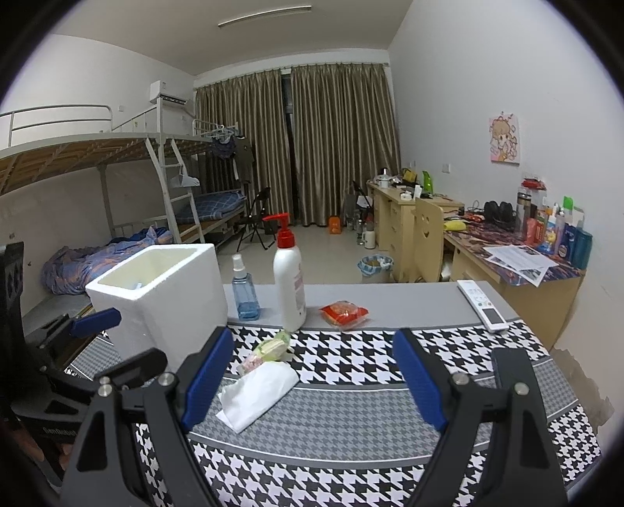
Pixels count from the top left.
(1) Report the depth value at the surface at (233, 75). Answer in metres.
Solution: roughly 2.984 metres
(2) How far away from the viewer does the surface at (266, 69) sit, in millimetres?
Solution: roughly 2929 millimetres
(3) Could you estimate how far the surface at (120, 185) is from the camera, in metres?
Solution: roughly 2.024 metres
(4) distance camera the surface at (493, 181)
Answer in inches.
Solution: roughly 45.7 inches
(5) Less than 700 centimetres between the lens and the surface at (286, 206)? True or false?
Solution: true
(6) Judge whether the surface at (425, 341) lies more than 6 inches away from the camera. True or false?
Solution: true
